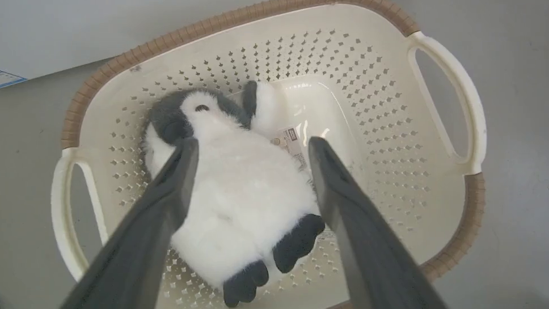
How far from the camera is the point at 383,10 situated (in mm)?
214

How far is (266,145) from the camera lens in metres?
0.267

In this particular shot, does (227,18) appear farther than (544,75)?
No

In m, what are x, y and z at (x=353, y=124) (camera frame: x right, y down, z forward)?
(0.093, -0.036, 0.339)

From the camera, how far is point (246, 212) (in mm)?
229

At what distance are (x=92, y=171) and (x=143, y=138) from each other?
76mm

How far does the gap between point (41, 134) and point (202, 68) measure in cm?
26.4

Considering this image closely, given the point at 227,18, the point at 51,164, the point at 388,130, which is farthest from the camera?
the point at 51,164

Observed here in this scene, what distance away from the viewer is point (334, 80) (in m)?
0.329

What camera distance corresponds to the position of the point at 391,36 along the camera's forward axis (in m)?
0.227

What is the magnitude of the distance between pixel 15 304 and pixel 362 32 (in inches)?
20.44

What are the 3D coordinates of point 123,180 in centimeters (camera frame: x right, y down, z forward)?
(-14.6, 2.6, 26.3)

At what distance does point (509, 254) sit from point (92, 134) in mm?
483

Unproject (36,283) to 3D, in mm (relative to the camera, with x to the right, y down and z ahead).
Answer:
(-305, 166, 342)

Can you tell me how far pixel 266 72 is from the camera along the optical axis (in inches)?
12.53

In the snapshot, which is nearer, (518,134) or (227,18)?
(227,18)

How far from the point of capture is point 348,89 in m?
0.317

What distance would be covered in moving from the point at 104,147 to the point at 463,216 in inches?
11.81

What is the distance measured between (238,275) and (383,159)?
18.6cm

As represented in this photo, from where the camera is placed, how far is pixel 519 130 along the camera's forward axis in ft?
1.220

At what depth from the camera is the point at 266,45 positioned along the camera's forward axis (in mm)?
260

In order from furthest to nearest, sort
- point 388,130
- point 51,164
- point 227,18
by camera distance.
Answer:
1. point 51,164
2. point 388,130
3. point 227,18

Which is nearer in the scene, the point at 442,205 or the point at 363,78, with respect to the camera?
the point at 442,205
